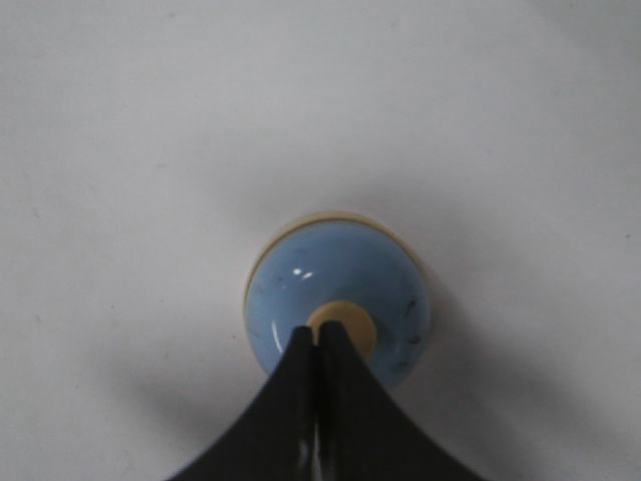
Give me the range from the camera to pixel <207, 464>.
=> Looks like 6.3 cm.
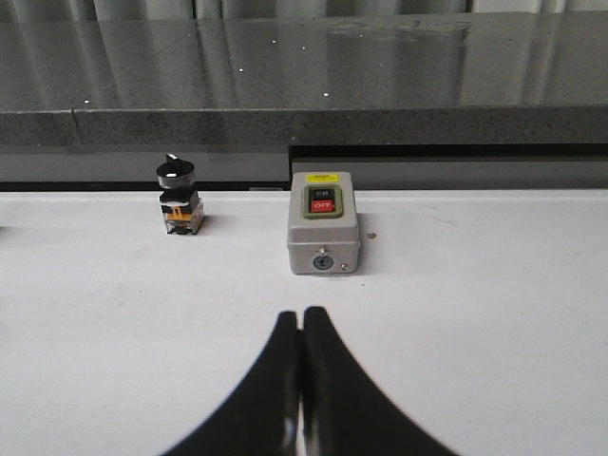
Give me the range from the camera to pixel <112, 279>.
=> Looks like 39.7 cm.
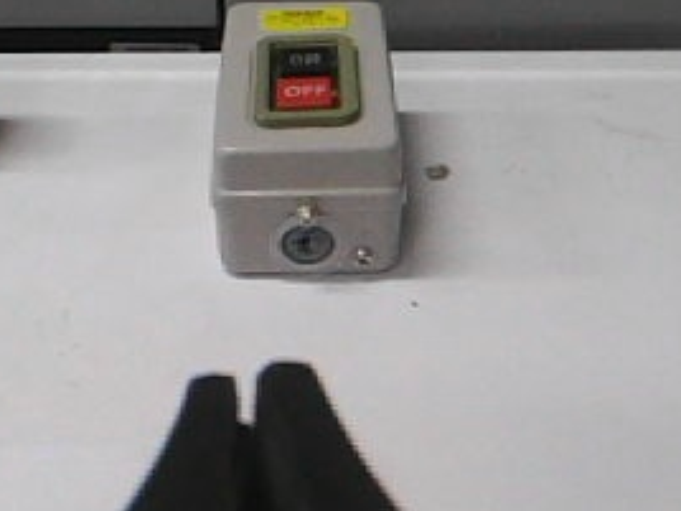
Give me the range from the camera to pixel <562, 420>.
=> Looks like 34.7 cm.
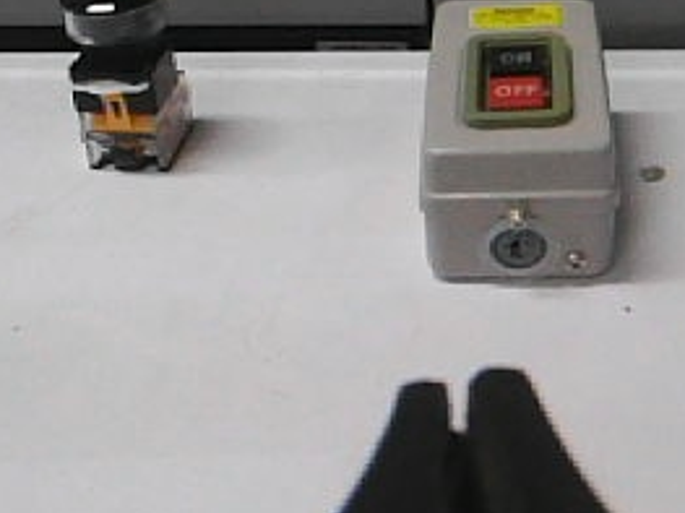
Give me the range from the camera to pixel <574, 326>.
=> Looks like 37.1 cm.
